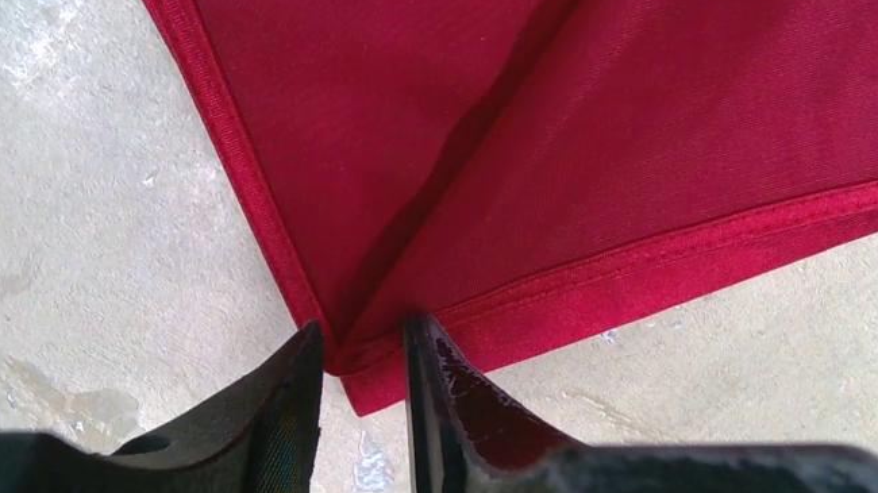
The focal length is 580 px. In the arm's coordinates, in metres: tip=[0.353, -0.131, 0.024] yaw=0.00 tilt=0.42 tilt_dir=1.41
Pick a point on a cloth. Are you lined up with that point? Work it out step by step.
Cloth: at (563, 107)
Spot straight below the gripper: (372, 324)
Gap right in the picture ≈ 0.046 m
Gap up in the picture ≈ 0.054 m
Picture right, in the arm's axes = (cos(yaw), sin(yaw)) = (cos(0.00), sin(0.00)) = (1.000, 0.000)
Picture up, in the arm's axes = (-sin(yaw), cos(yaw)) = (0.000, 1.000)
Move = gap right × picture right + gap up × picture up = 0.046 × (1.000, 0.000) + 0.054 × (0.000, 1.000) = (0.046, 0.054) m
New position = tip + move = (0.353, -0.131) + (0.046, 0.054) = (0.399, -0.077) m
Distance to move = √(0.046² + 0.054²) = 0.071 m
Lined up (within 0.02 m)? 0.071 ≥ 0.02, so no
